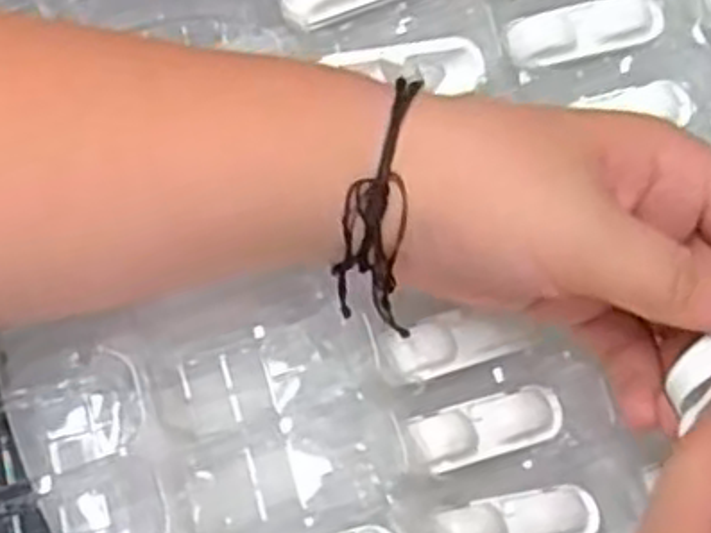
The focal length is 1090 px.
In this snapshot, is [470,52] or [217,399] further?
[470,52]

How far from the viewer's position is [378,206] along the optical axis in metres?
0.301

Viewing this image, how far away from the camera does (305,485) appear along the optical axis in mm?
356

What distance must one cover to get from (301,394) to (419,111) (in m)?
0.110

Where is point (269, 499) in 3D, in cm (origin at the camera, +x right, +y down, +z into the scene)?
(-2.8, 7.6, 35.3)

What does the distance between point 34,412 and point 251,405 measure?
69mm

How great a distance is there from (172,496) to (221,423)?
3.0 centimetres

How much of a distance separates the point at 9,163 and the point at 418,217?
0.107 m

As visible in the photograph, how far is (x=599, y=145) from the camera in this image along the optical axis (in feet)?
0.973

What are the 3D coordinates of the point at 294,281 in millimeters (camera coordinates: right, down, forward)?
(-21, 5, 371)

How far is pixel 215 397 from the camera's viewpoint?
14.20 inches

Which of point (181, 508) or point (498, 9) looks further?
point (498, 9)

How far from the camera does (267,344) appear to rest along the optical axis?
1.203 feet

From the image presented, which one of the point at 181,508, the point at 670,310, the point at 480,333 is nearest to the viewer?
the point at 670,310

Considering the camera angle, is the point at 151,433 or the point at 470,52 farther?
the point at 470,52

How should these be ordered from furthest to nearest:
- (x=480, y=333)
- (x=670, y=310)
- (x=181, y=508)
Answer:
(x=480, y=333)
(x=181, y=508)
(x=670, y=310)

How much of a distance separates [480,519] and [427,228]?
0.110 metres

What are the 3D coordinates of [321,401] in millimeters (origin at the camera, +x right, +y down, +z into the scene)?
(-11, 45, 365)

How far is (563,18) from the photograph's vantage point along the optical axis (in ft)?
1.345

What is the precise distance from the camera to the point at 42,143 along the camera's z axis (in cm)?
27.6

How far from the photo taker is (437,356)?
370 millimetres

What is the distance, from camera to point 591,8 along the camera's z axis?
411mm

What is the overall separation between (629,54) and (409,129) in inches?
5.70
